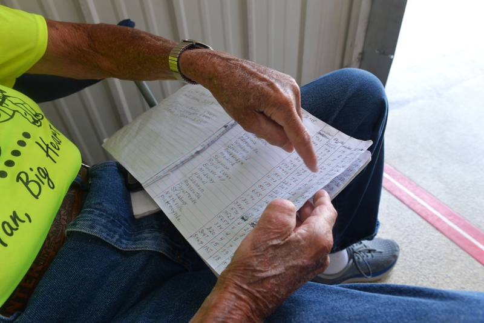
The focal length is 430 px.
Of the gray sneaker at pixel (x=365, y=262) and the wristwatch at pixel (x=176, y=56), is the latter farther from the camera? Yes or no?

No

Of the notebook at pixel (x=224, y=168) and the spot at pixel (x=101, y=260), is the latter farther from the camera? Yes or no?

No

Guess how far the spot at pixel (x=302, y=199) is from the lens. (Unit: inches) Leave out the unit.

19.1

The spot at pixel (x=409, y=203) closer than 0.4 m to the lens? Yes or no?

No

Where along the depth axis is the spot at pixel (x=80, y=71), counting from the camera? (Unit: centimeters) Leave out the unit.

64.3

